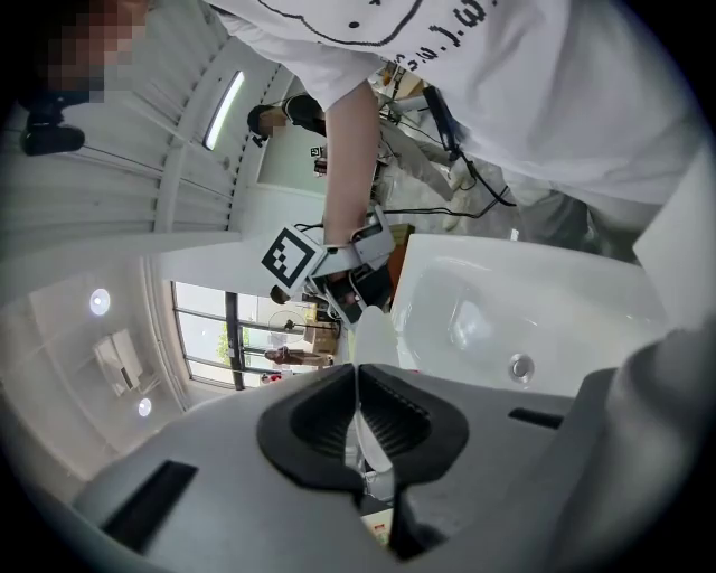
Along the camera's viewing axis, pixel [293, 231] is 6.9 inches out.
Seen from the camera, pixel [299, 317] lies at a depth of 158.2 inches.
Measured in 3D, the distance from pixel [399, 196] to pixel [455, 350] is 92.5 inches.
